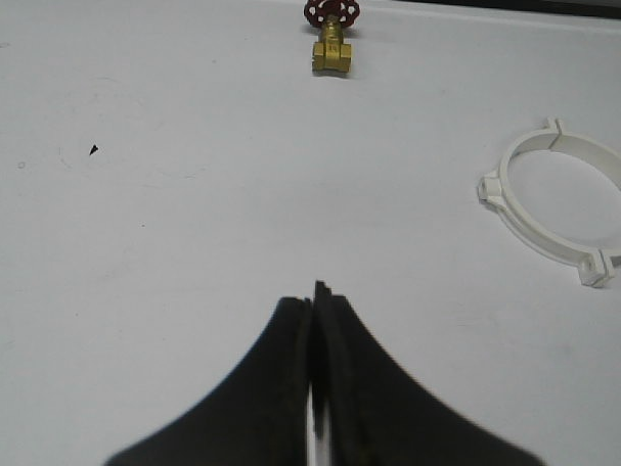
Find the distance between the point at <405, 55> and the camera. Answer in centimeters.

48.4cm

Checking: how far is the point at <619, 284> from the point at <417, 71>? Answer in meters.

0.250m

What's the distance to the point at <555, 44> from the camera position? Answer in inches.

20.3in

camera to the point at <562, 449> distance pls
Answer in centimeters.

30.6cm

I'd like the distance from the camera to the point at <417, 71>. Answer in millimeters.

474mm

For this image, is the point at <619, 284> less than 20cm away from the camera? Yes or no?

no

